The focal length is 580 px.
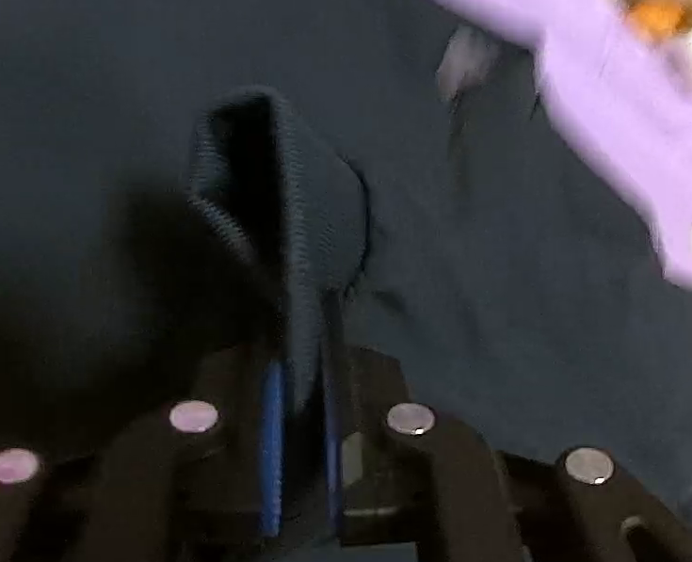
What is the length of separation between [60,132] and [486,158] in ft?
0.81

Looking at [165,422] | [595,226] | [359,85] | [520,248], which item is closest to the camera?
[165,422]

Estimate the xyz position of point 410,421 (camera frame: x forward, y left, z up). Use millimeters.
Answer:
(84, -10, -21)

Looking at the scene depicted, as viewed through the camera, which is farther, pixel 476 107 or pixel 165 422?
pixel 476 107

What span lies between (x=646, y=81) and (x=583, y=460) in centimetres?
60.1

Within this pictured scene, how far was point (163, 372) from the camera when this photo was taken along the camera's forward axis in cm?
18.0

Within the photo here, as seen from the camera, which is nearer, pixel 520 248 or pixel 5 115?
pixel 5 115

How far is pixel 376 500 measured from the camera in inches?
2.93

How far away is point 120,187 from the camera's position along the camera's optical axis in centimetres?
18.8

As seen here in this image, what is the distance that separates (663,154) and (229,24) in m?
0.55

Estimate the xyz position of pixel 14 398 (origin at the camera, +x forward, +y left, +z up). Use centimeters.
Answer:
(15.0, 9.6, -4.0)

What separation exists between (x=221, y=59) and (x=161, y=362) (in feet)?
0.44

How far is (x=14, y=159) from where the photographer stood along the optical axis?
16.7cm

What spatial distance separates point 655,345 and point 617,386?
0.07 metres

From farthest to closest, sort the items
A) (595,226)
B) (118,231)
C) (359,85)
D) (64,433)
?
(595,226) > (359,85) > (118,231) > (64,433)

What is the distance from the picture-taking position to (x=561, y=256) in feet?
1.17

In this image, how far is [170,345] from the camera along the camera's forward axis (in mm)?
184

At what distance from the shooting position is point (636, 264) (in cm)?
40.7

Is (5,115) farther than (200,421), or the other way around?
(5,115)

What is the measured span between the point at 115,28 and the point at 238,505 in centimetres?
20.0

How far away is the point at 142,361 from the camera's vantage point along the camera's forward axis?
6.97 inches

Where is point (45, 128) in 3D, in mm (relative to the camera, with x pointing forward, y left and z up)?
(176, 104, 50)

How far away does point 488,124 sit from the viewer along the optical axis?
0.35 metres
